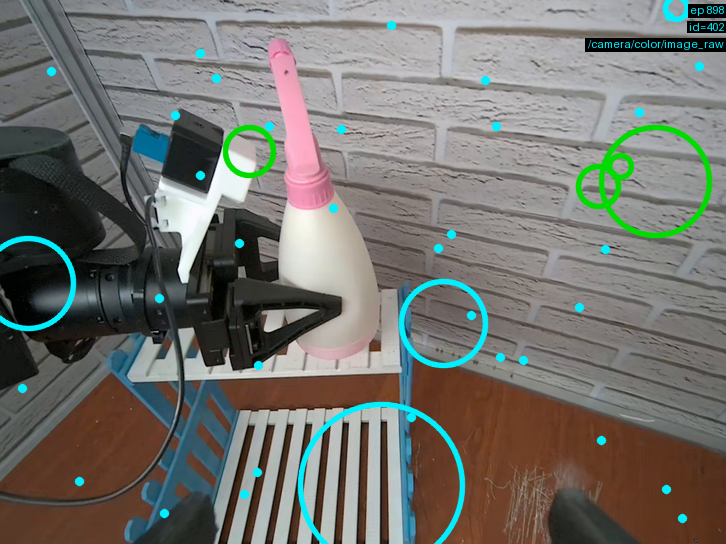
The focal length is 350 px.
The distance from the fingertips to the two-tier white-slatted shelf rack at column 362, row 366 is 258 mm.
